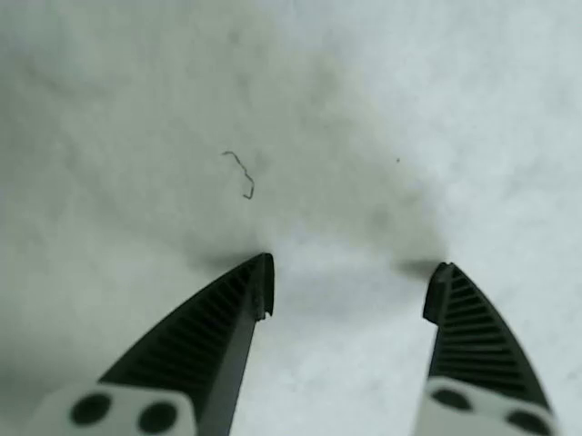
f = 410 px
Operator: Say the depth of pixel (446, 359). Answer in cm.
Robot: ~9.1 centimeters
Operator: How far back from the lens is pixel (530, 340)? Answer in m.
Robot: ~0.134 meters
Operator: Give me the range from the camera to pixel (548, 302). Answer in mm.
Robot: ~129 millimeters
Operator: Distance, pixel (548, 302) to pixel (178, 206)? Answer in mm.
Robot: ~117 millimeters
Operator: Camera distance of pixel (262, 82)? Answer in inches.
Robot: ~4.1 inches
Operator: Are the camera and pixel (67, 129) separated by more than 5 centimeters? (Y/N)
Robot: Y
